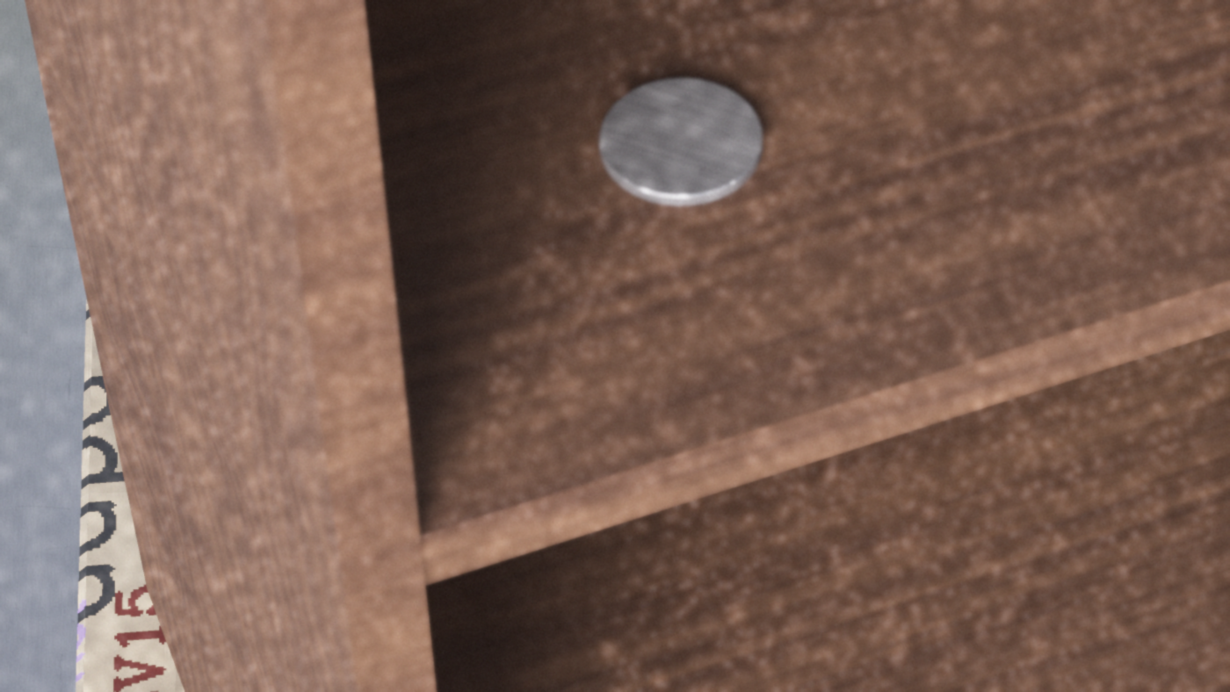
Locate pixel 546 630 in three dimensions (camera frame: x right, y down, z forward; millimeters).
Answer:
(-12, 49, 612)

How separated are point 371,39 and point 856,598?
0.154 m

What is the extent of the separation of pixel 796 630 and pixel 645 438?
15.1cm

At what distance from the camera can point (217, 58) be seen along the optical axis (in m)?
0.426

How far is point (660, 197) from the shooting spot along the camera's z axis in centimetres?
49.3

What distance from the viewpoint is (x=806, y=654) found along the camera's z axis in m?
0.607

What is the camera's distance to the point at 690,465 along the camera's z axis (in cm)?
46.8

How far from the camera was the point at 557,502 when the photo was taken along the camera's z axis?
1.520 ft

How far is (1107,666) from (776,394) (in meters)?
0.155

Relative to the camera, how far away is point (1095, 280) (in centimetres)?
48.3

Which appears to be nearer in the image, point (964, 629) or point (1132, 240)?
point (1132, 240)

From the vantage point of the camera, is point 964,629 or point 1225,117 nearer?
point 1225,117

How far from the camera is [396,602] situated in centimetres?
46.6

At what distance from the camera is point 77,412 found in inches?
71.71

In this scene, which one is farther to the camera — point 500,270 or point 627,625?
point 627,625

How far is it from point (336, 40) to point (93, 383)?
0.463 meters

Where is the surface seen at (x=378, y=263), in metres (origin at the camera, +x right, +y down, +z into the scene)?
(-0.028, -0.010, 0.415)

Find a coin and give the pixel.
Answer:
(681, 141)
